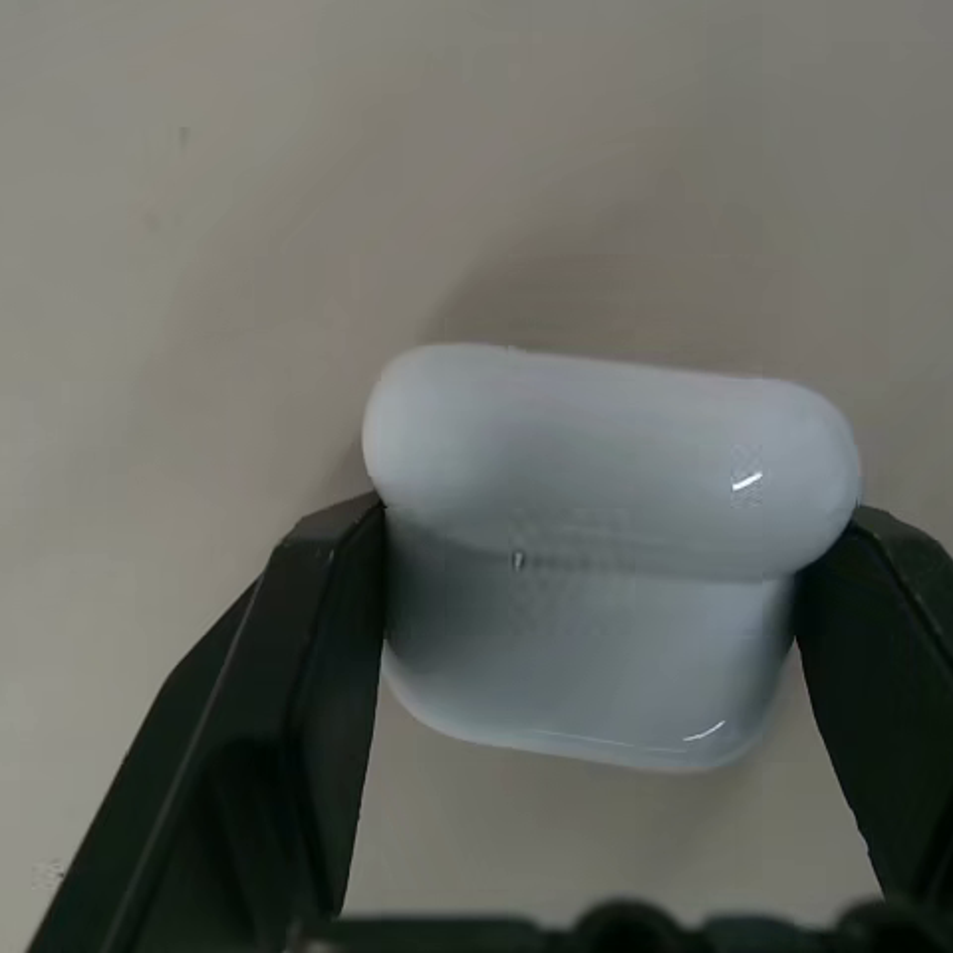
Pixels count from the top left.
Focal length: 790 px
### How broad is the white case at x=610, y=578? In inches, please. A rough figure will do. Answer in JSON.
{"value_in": 2}

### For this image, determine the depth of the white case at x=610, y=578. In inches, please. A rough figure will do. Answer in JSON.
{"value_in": 3}

